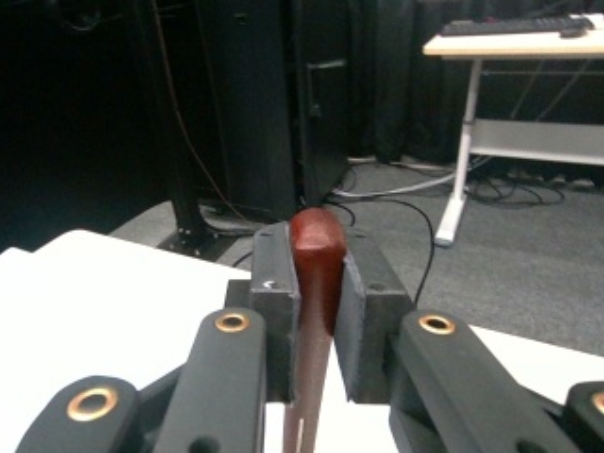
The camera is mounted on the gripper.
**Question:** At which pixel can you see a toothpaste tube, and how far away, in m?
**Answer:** not in view

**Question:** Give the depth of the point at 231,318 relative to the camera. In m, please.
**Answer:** 0.07 meters

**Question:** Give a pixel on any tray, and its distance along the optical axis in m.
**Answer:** not in this picture

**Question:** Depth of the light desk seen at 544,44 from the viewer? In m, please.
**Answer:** 1.22 meters

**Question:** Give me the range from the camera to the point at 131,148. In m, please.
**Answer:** 1.41 meters

